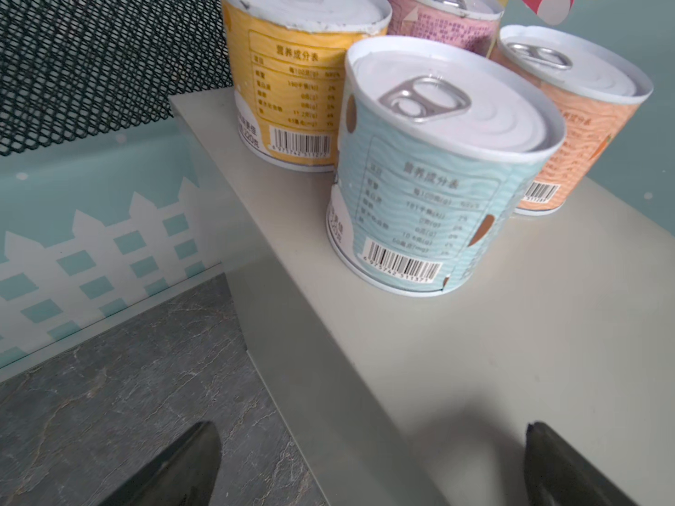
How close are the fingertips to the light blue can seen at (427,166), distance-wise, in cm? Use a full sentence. From the end effector fingertips to the light blue can seen at (427,166) it is 8.0 cm.
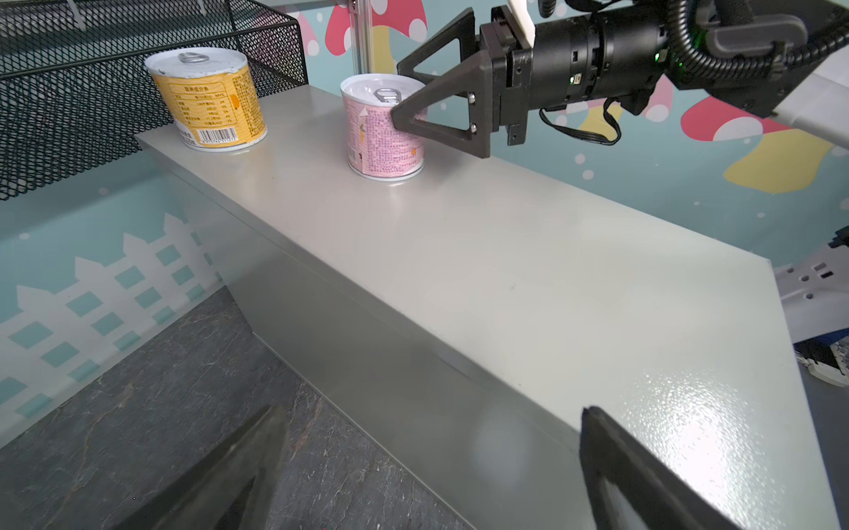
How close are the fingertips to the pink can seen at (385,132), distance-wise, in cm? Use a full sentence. From the end effector fingertips to the pink can seen at (385,132) it is 20.9 cm.
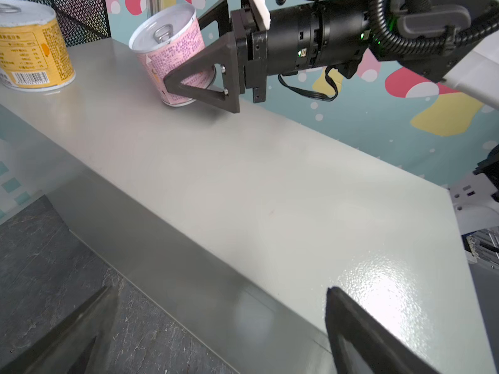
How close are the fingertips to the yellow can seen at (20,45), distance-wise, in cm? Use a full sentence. From the end effector fingertips to the yellow can seen at (20,45) it is 28.5 cm.
